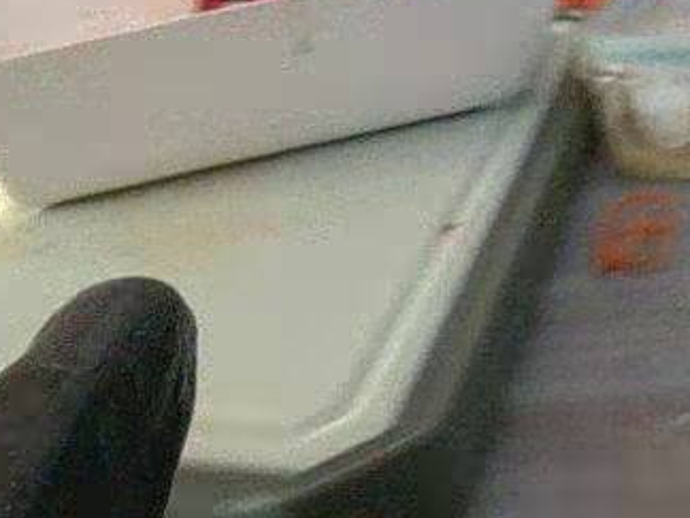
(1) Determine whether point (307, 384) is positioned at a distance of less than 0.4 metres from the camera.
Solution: yes
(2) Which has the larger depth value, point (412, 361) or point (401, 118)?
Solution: Point (401, 118) is further.
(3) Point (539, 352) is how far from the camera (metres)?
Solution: Somewhere near 0.197 metres.
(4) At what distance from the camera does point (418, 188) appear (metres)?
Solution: It's roughly 0.237 metres from the lens.
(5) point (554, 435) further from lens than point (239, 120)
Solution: no
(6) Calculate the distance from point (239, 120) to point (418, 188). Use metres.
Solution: Best guess: 0.063 metres.
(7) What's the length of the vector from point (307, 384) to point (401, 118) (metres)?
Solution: roughly 0.123 metres
